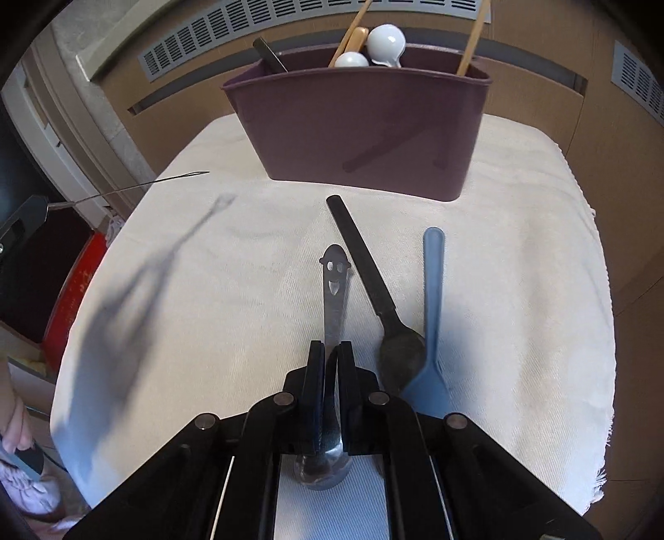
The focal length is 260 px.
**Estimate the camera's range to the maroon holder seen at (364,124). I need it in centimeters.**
approx. 14.2 centimeters

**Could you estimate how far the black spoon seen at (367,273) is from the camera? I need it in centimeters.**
approx. 15.8 centimeters

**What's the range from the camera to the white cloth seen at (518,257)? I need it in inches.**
approx. 5.6 inches

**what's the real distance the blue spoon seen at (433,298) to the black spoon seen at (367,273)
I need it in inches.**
approx. 1.7 inches

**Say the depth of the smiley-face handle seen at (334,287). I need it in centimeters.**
approx. 15.8 centimeters

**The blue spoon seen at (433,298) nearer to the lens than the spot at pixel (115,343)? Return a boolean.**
true

